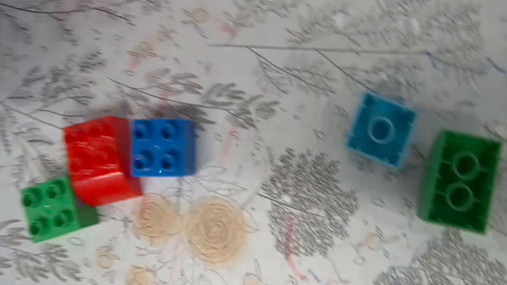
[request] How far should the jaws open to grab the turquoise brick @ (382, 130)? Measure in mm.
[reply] 31 mm
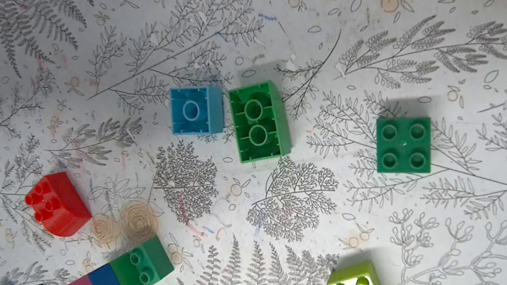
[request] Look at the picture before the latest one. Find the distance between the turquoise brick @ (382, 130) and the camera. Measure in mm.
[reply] 189 mm
